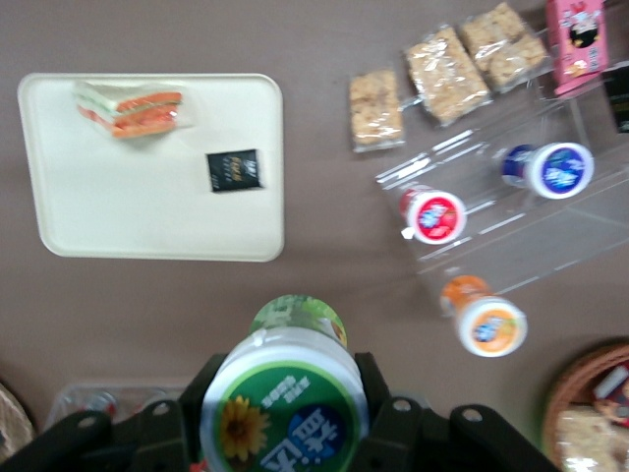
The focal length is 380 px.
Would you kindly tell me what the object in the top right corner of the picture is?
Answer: It is a pink package with a cartoon character on its front.
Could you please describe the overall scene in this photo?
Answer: A black gripper is at the bottom of the view, by a large container with a green and white lid, above a brownish-grey surface. A pale tray with a wrapped sandwich and a small black packet is on the left, while wrapped snack bars, small round-lidded containers and a clear plastic tray are on the right. Part of a woven basket holding packaged items is visible at the lower right.
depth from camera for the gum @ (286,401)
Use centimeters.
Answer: 11.8
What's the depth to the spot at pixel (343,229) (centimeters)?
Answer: 56.2
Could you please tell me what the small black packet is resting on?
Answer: The small black packet is resting on a white rectangular tray.
